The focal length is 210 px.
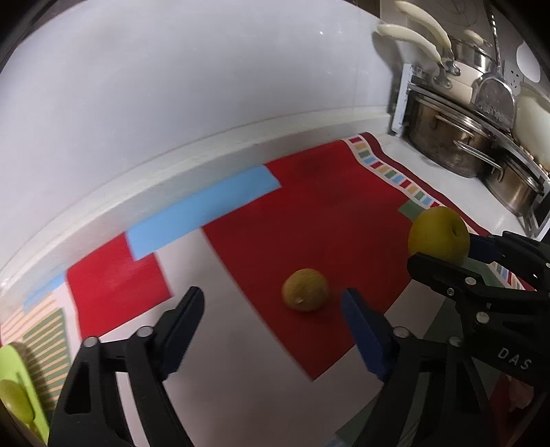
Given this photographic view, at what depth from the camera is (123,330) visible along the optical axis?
12.1 cm

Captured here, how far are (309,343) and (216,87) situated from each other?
22.8 cm

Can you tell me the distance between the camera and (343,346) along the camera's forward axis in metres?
0.118

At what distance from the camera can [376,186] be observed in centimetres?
22.7

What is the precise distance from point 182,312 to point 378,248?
16.0 centimetres

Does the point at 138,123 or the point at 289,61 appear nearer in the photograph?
the point at 138,123

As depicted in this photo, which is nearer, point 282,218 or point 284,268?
point 284,268

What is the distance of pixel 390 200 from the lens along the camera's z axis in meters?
0.213

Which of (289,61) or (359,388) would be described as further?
(289,61)

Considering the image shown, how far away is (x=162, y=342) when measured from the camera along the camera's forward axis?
64mm

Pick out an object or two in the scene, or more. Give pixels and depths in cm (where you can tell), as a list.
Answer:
- patterned mat (309, 213): 19.3 cm
- lime-green tray (22, 372)
- small yellow fruit (305, 290): 12.4 cm

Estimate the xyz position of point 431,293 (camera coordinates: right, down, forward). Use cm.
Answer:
(13.4, 5.1, 13.5)

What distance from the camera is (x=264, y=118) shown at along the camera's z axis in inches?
8.59

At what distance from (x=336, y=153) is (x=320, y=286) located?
0.638 ft

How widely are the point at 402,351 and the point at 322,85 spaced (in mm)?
297

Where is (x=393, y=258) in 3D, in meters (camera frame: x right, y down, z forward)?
(0.105, 0.021, 0.161)

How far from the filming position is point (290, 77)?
19.7cm

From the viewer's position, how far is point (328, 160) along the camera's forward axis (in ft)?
0.799
